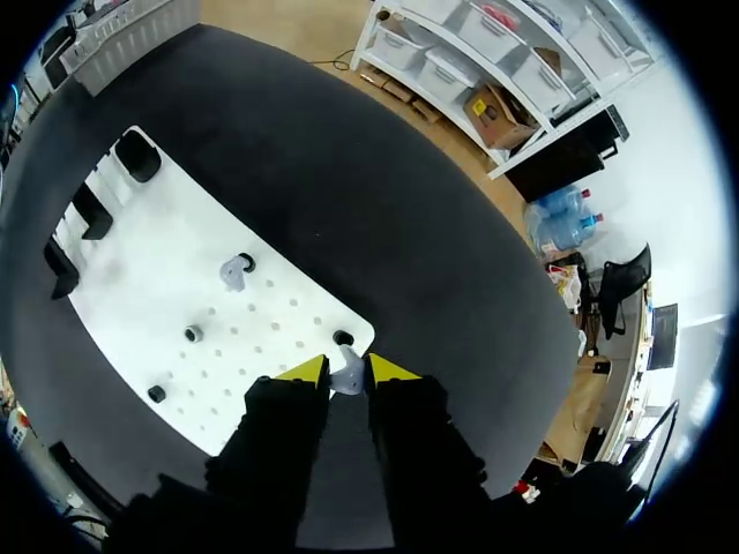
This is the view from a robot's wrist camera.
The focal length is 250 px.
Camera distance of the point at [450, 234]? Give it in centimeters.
It's 20.1cm away.

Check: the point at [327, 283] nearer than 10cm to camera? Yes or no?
no

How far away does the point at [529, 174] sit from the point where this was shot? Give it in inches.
The point at [529, 174] sits about 47.4in away.

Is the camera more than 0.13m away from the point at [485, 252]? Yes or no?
yes

